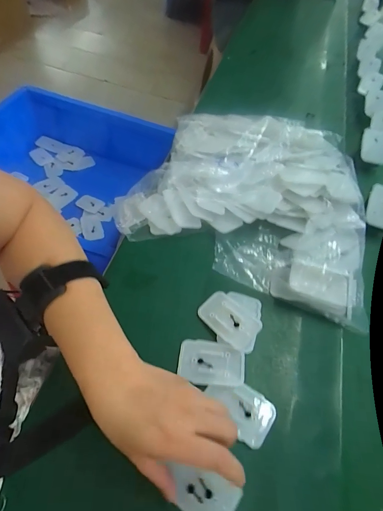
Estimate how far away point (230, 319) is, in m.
0.349
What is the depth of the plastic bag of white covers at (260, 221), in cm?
43.1
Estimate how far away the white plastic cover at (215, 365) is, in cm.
32.8
